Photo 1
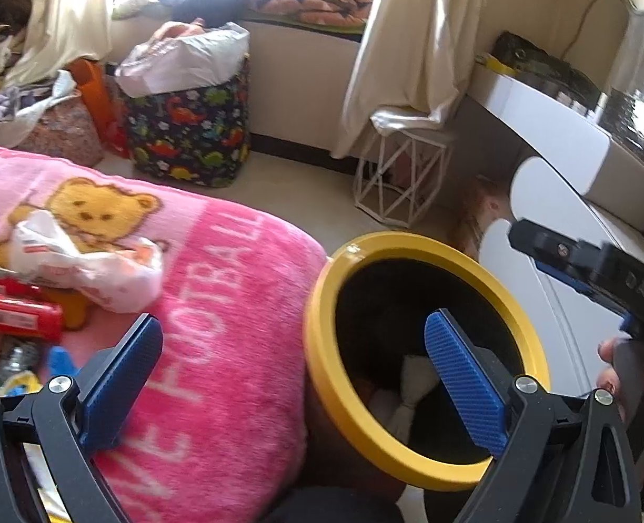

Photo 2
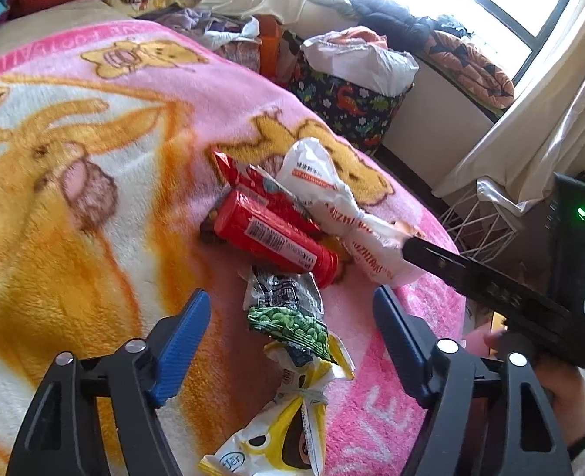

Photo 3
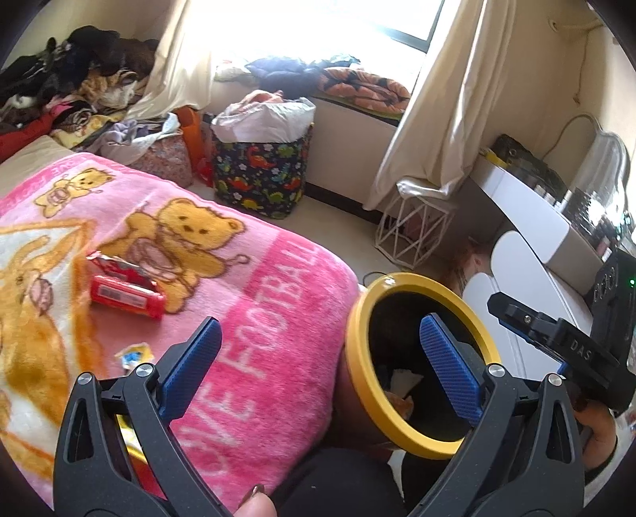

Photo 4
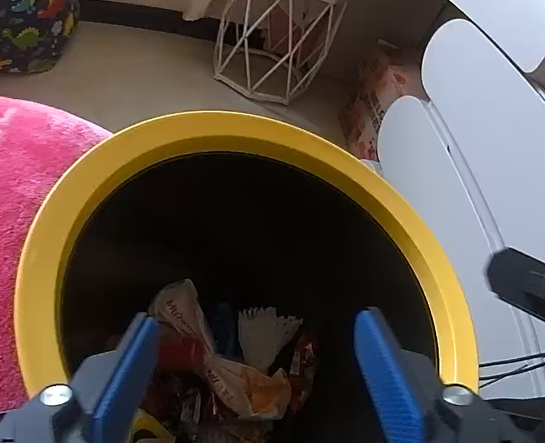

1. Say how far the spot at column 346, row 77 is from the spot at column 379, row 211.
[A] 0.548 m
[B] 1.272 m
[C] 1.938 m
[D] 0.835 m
[B]
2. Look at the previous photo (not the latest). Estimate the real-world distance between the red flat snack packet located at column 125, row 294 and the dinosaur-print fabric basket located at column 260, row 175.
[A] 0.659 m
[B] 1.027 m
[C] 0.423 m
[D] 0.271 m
[B]
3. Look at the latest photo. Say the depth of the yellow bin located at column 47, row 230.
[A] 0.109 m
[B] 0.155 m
[B]
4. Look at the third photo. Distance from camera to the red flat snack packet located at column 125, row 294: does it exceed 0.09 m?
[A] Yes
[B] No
[A]
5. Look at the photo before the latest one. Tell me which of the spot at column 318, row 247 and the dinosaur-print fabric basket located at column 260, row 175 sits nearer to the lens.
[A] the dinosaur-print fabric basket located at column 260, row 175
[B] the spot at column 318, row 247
[B]
